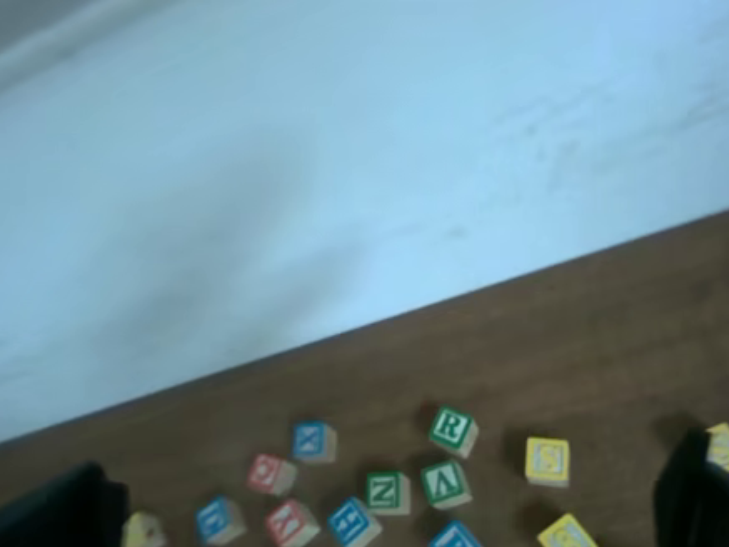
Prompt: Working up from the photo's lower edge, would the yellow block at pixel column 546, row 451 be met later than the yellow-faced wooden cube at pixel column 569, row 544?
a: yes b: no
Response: a

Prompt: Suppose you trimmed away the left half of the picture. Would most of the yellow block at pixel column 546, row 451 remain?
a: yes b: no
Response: a

